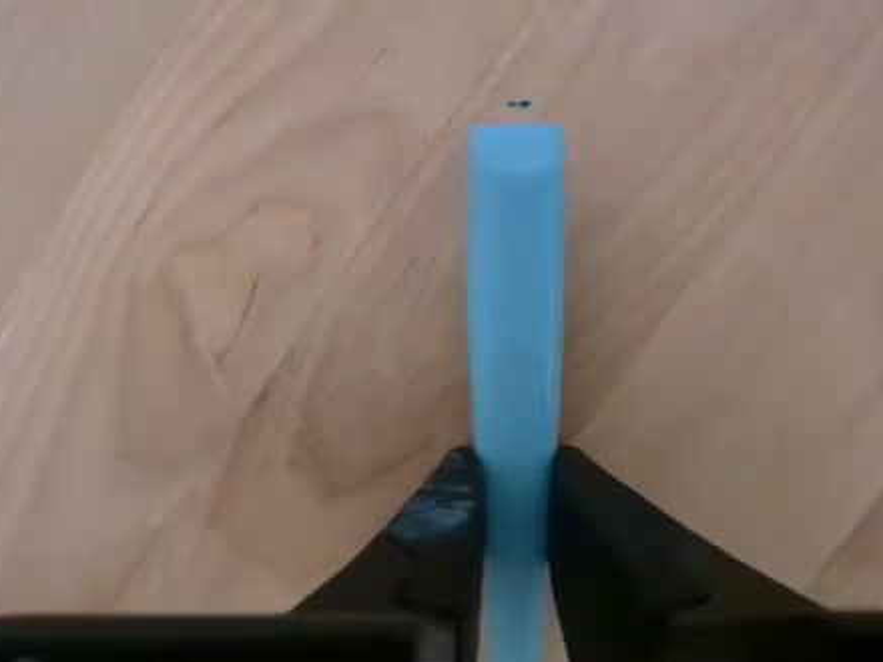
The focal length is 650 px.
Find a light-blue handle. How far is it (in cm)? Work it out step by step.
Position in the image: (518, 151)
Endpoints: (472, 406), (558, 406)
Apparent size = 558 − 472 = 86 px
Actual size ≈ 1.3 cm
Depth = focal length × actual size / apparent size = 650 × 1.3 / 86 = 9.8 cm
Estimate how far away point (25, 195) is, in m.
0.110
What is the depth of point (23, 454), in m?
0.115
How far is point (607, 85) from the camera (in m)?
0.101
